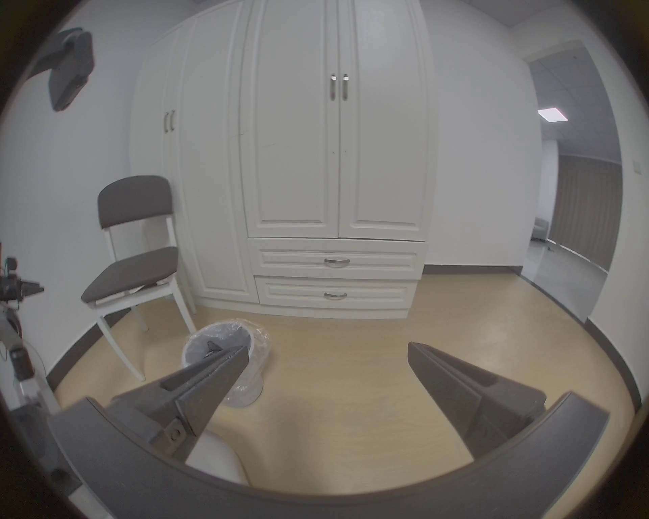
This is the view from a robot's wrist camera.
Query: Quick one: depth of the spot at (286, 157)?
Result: about 60.6cm
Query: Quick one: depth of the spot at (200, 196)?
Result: about 67.4cm
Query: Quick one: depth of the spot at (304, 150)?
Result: about 59.1cm
